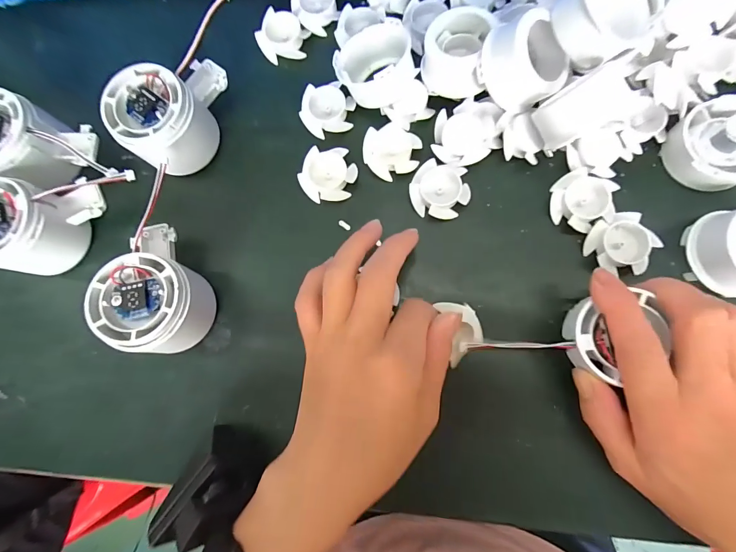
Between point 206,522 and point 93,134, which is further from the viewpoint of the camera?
point 93,134

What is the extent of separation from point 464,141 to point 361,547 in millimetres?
355

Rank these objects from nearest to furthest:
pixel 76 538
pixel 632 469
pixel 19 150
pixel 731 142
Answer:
pixel 632 469 < pixel 731 142 < pixel 19 150 < pixel 76 538

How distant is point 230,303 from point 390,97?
191mm

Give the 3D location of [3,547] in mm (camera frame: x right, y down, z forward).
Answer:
(-403, 299, 404)

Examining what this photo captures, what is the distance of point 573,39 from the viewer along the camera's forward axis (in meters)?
0.22

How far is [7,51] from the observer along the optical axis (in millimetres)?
321

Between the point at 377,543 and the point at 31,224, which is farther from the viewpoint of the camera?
the point at 377,543

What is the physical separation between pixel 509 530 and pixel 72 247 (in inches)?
17.35

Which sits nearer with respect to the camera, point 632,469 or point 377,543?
point 632,469

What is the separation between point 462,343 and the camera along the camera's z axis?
21.2 centimetres

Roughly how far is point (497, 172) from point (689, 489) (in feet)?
0.67

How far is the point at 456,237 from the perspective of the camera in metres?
0.26

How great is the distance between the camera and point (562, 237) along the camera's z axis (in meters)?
0.25

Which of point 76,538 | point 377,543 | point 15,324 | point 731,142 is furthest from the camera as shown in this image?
point 76,538

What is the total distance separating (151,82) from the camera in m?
0.24

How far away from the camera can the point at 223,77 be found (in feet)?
0.87

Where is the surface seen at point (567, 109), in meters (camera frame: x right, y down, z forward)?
(0.117, -0.098, 0.215)

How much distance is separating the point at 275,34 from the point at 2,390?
337 mm

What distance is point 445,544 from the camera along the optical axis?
0.32 meters

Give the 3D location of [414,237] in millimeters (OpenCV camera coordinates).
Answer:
(29, -24, 227)

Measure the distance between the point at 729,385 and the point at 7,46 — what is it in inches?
22.53

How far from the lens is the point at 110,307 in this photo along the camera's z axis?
0.709ft
